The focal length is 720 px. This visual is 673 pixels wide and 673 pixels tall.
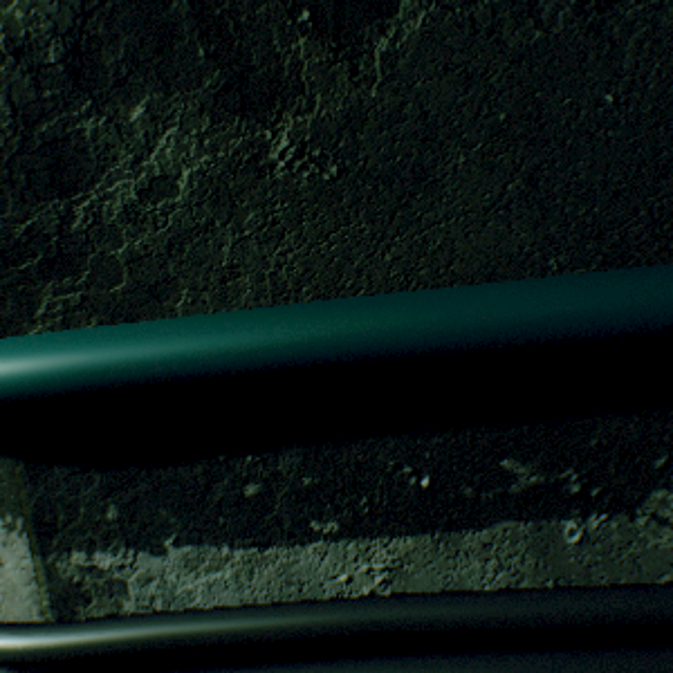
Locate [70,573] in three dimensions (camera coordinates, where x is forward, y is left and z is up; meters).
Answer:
(1.27, 0.46, -0.40)

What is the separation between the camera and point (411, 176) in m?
1.05

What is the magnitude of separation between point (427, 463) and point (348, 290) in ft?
1.02

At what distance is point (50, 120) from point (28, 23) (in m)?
0.14

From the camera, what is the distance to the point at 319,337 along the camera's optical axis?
101 cm

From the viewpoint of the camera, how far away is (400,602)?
3.98ft

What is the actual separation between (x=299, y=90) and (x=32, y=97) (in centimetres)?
40

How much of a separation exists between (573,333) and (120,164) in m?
0.70

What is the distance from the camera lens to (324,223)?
1078mm

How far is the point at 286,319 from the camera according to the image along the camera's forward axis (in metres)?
1.03

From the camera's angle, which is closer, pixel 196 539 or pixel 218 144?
pixel 218 144

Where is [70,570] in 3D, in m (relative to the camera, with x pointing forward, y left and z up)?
(1.27, 0.46, -0.39)

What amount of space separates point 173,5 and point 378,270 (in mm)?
488

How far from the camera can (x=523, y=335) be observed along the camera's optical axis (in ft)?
3.22

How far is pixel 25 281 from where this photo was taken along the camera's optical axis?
1.12m

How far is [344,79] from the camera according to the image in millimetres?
1003

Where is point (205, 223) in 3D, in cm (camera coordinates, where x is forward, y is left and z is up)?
(108, 20, 18)

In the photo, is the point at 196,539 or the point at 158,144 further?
the point at 196,539

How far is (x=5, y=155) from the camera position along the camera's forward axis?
3.45ft

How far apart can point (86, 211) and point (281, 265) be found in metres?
0.31
